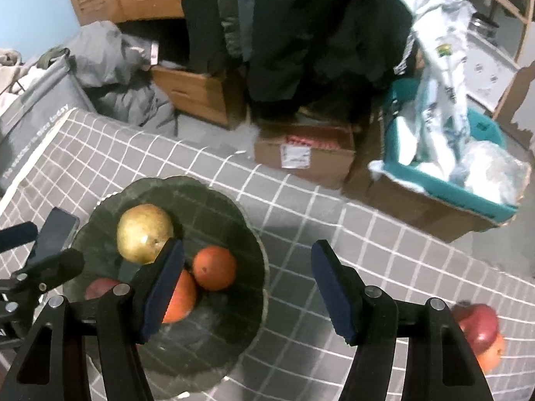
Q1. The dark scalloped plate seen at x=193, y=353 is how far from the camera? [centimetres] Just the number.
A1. 20.2

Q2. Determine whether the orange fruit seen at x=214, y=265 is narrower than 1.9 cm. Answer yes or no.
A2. No

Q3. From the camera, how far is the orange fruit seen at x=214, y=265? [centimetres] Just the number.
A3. 21.6

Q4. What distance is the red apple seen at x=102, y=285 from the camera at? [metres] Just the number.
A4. 0.197

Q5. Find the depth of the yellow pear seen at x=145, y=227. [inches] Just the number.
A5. 8.8

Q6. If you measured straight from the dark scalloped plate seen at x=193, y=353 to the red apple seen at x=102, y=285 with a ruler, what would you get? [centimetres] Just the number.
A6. 11.8

